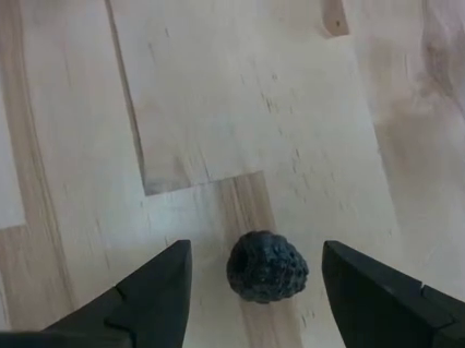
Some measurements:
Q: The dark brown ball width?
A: roughly 26 millimeters
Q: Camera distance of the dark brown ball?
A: roughly 111 millimeters
